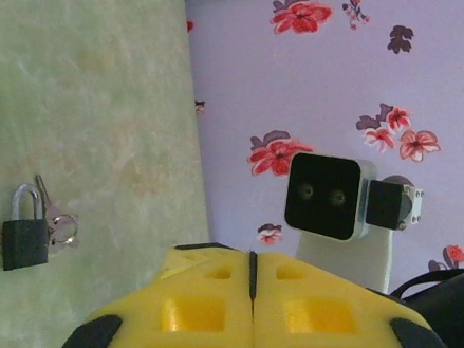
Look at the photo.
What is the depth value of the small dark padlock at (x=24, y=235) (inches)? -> 10 inches
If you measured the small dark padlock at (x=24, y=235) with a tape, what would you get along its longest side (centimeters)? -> 5 centimeters
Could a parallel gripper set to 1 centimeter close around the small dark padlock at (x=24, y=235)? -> No
